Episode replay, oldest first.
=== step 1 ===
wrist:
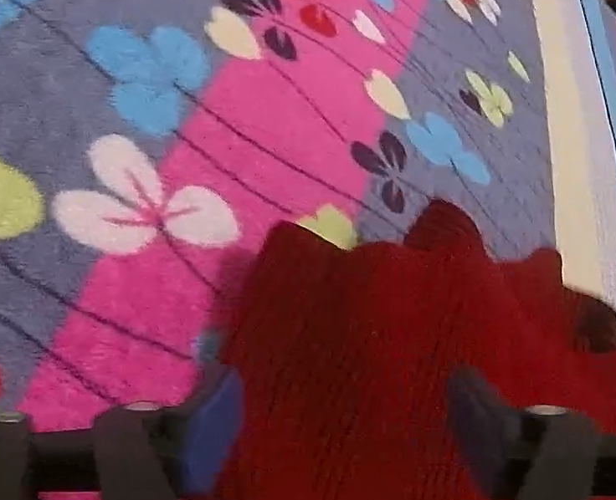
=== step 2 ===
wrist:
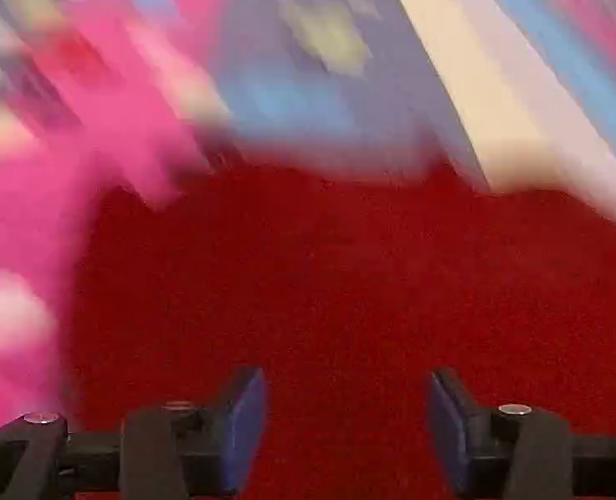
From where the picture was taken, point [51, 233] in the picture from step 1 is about 22.1 cm away.
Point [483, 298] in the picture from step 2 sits 30.8 cm from the camera.
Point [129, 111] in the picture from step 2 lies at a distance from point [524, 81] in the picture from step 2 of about 41.0 cm.
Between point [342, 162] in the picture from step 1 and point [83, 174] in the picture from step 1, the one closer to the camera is point [83, 174] in the picture from step 1.
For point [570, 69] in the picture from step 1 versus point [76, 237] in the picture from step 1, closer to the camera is point [76, 237] in the picture from step 1.
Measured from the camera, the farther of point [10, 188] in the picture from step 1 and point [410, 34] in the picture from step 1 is point [410, 34] in the picture from step 1.
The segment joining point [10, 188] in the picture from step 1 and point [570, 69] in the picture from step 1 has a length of 82.5 cm.
